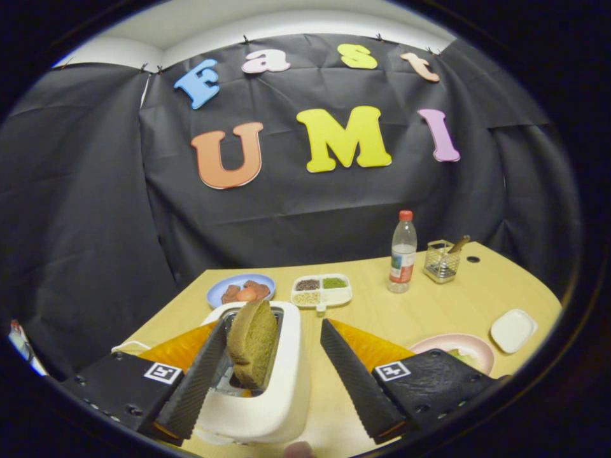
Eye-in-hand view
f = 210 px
Taking the bottle near x=402, y=252 as the reference, point x=231, y=257 is farther away by three hundred sixty-seven millimetres.
Comparing the table near x=426, y=305 and point x=300, y=105, the more distant object is point x=300, y=105.
In the real scene, the table near x=426, y=305 and the bottle near x=402, y=252 are separated by one hundred sixty-three millimetres, point to point.
Point x=314, y=86 lies at roughly six hundred eighty-seven millimetres from the camera.
